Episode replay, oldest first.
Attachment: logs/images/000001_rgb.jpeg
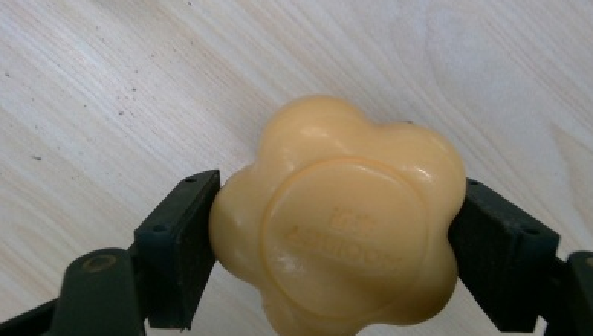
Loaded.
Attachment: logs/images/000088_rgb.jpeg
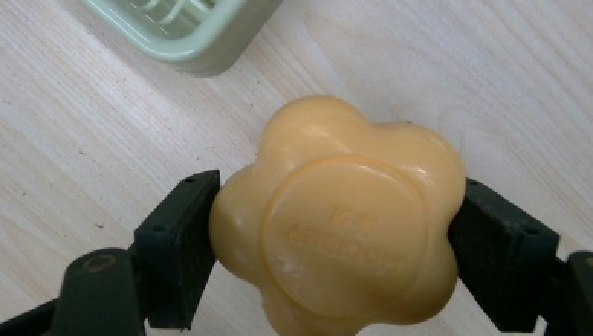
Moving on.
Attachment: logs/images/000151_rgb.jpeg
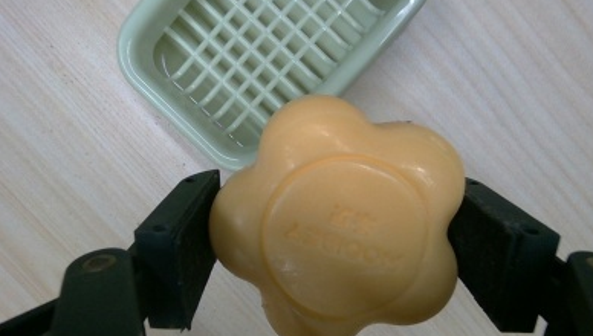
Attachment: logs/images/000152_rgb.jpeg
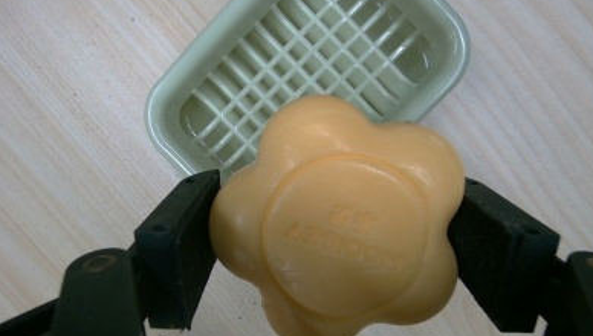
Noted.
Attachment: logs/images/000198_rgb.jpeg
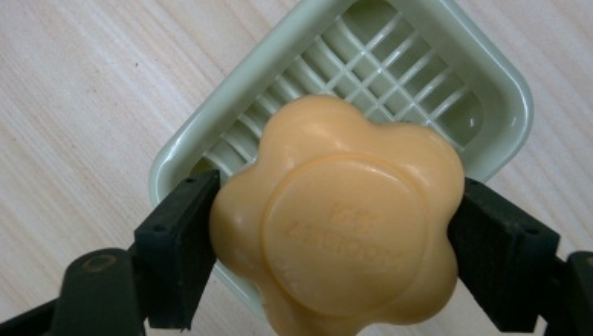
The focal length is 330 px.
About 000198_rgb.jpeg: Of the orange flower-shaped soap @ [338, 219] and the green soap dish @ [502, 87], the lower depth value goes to the orange flower-shaped soap.
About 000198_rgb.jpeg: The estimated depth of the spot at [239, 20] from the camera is 14.0 centimeters.
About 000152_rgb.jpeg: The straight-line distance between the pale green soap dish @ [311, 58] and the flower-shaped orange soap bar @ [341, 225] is 10.0 centimeters.
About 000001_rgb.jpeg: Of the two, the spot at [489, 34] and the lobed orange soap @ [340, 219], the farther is the spot at [489, 34].
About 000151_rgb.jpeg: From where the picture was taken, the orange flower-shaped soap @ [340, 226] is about 7.1 centimeters away.
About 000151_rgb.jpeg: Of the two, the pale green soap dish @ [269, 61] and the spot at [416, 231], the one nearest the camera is the spot at [416, 231].
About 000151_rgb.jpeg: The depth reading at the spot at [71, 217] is 18.2 centimeters.
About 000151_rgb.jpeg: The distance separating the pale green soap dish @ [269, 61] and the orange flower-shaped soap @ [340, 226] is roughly 10.4 centimeters.
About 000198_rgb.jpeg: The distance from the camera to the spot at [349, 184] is 7.0 centimeters.
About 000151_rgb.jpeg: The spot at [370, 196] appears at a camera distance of 7.0 centimeters.
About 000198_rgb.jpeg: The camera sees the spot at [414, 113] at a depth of 12.9 centimeters.
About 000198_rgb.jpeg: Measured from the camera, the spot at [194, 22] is 14.2 centimeters away.
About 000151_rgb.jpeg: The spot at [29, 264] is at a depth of 18.7 centimeters.
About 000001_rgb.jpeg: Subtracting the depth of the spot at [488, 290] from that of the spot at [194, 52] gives 6.7 centimeters.
